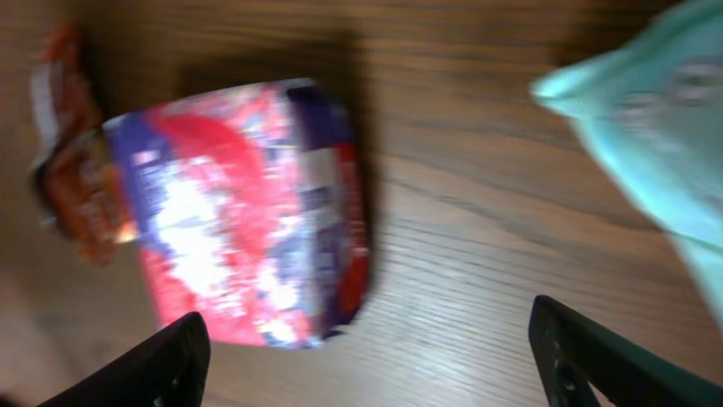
**Question:** Which way should the camera pan to push the small orange packet at [72, 170] out of the frame as quickly as possible: right or left?
**Answer:** right

**Question:** A person facing the same way as the camera: which side of the purple-and-red packet at [244, 215] is the small orange packet at [72, 170] on for them, left or right?
**Answer:** left

**Question:** Which way does the purple-and-red packet at [244, 215] travel if it's shoved outward, away from the photo's middle, left or right?
**Answer:** left

